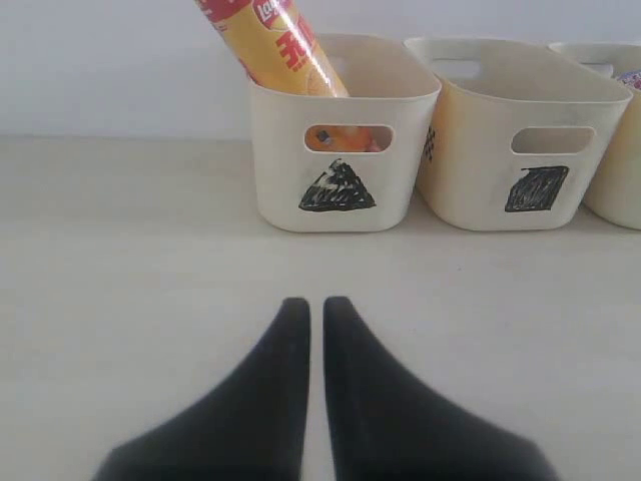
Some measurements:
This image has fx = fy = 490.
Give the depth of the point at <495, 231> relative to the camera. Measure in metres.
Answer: It's roughly 0.519 metres from the lens.
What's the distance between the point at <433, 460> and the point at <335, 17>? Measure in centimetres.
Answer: I'd say 62.9 centimetres.
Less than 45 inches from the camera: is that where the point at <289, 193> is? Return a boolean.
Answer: True
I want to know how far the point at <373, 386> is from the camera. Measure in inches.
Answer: Maybe 3.0 inches.
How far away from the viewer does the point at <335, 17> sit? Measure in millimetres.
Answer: I'd say 617 millimetres.
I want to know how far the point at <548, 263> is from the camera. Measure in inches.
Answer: Close to 18.7 inches.
